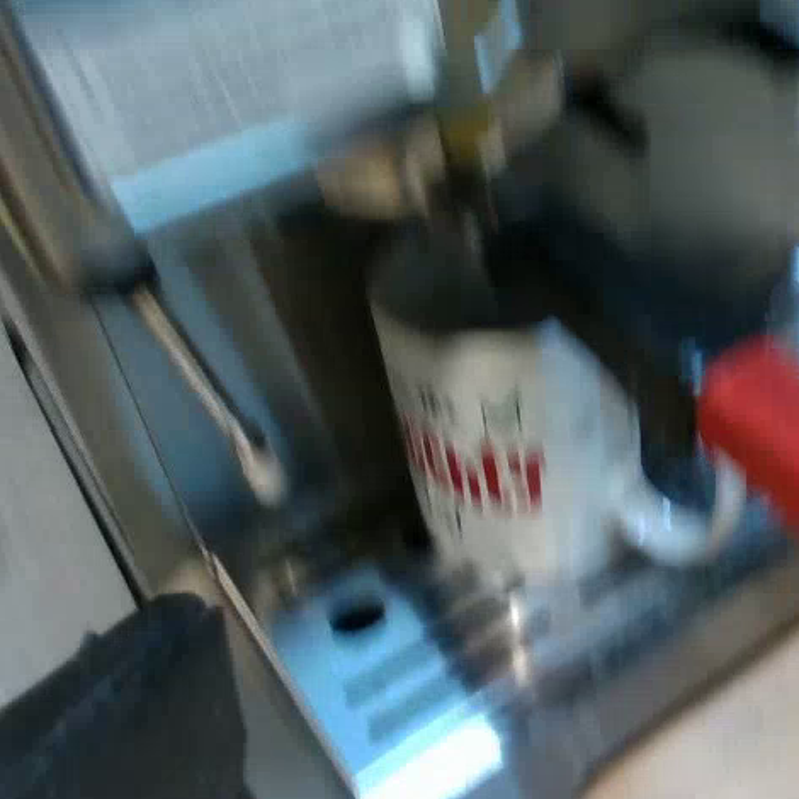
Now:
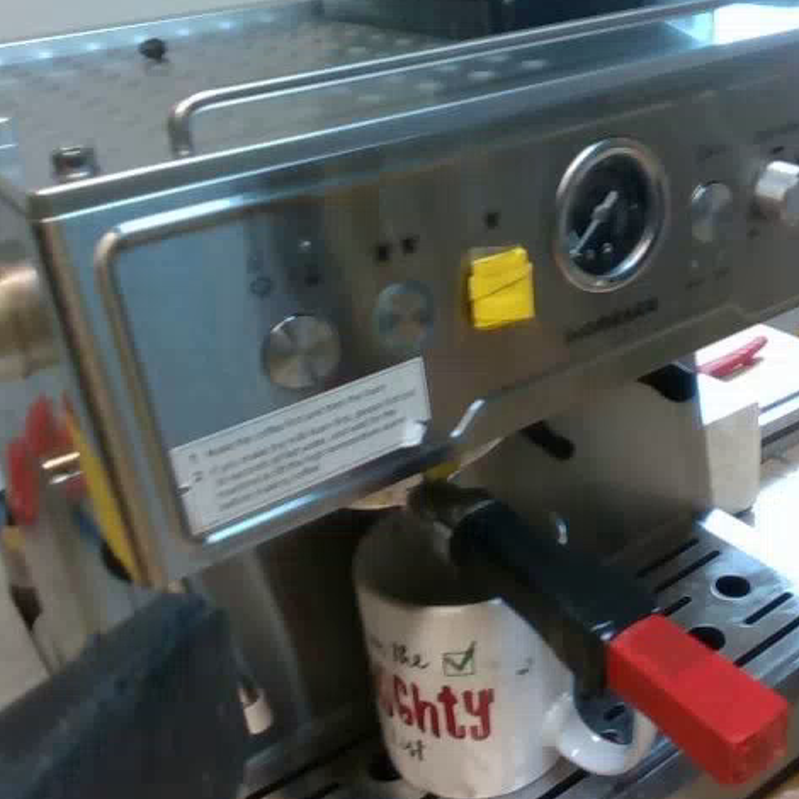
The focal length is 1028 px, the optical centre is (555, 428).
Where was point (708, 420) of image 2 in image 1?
out of view
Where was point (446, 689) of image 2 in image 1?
[486, 447]
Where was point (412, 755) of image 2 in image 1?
[448, 521]
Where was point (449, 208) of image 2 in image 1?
out of view
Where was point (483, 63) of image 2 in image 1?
out of view
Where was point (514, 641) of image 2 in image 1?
[569, 390]
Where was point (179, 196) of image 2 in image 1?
out of view
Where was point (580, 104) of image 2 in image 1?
out of view
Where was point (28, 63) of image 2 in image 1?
out of view
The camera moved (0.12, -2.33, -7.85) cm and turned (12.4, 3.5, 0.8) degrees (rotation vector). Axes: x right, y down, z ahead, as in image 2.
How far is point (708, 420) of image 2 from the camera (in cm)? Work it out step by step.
Same point in image 1: out of view, so can't triangulate
Depth ≈ 60.9 cm
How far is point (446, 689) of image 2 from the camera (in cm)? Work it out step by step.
Same point in image 1: (486, 447)
Lens distortion: small
Without the rotation = (486, 447) rotated by (-12.4, -3.5, -0.8) degrees = (421, 676)
Disparity in x = 421 - 446 = -25 px
Pixels from centre = 421 - 555 = -134 px
Depth = (focal length × move right - pixels from centre × move ahead) / disparity = (1028 × 0.12 - (-134) × (-7.85)) / (-25) = (123.36 - 1051.9) / (-25) = -928.54 / (-25) = 37.1 cm
